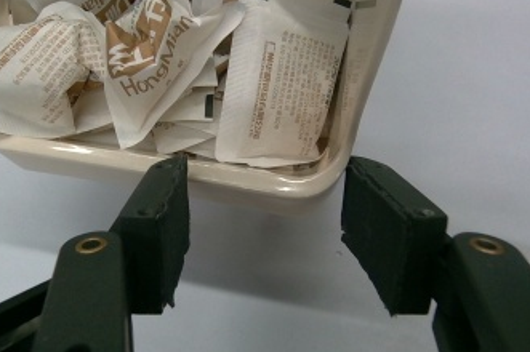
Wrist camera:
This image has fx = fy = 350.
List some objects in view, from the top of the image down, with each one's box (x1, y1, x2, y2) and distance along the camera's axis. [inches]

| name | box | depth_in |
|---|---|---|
| white snack packet | [160, 86, 215, 122] | 5.0 |
| white snack packet | [152, 123, 215, 154] | 5.1 |

